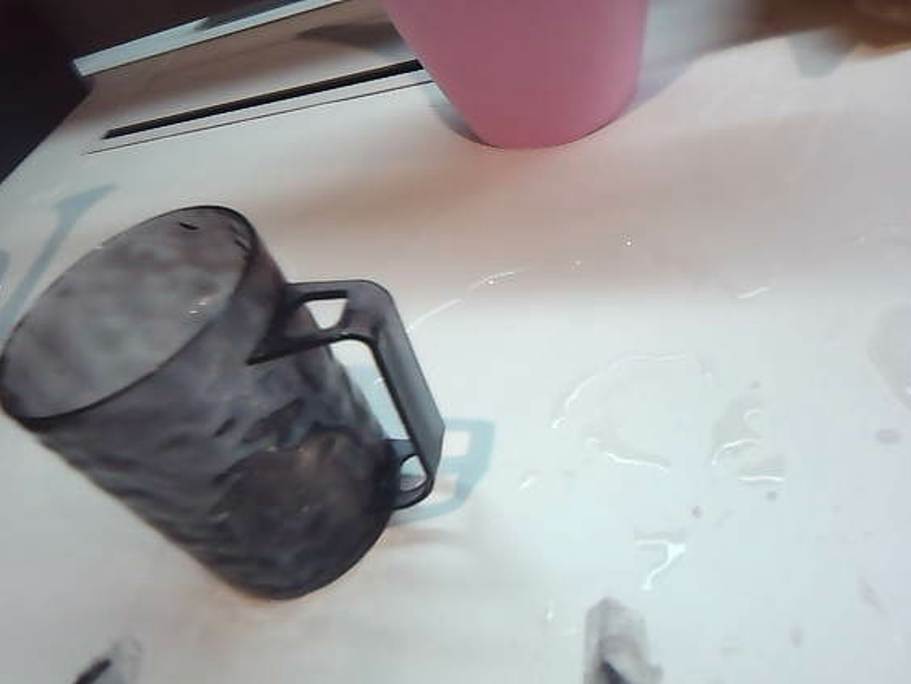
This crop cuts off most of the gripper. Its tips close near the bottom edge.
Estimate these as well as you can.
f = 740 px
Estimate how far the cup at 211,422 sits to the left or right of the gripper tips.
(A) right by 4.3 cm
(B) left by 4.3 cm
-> (B) left by 4.3 cm
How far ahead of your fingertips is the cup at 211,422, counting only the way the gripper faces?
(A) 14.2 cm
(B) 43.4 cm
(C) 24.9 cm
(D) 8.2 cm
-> (D) 8.2 cm
